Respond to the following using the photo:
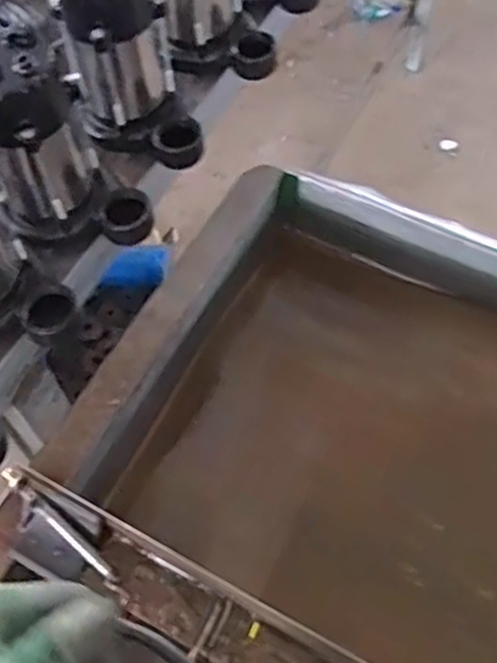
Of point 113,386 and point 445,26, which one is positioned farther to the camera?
point 445,26

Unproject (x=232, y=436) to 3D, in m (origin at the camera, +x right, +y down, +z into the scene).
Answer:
(-0.018, 0.115, 0.832)

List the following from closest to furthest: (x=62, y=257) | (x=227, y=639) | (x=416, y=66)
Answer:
(x=227, y=639)
(x=62, y=257)
(x=416, y=66)

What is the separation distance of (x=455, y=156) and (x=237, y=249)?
1218 mm

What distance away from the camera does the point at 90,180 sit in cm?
76.8

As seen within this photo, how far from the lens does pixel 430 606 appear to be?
0.793 metres

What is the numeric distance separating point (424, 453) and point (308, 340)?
17.7cm

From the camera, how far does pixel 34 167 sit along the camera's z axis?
0.695 m

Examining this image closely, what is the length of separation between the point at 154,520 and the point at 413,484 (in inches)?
11.12

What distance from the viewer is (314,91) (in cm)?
195.1

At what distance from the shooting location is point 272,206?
836 millimetres

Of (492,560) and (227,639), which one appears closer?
(227,639)

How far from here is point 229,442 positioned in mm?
830

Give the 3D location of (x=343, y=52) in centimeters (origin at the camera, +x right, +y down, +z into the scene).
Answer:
(25.1, -73.9, 199.7)

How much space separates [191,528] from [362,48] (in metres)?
1.567

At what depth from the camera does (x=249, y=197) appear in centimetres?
80.5

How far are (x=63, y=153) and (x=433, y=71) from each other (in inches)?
56.42

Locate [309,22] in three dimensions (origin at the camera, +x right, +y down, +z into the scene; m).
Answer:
(0.164, -0.834, 2.027)

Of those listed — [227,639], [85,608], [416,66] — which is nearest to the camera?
[85,608]

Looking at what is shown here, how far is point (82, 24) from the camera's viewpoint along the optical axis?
707 mm

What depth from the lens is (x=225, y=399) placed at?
84.3cm

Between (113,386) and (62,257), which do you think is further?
(62,257)

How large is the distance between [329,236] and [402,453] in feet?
0.829
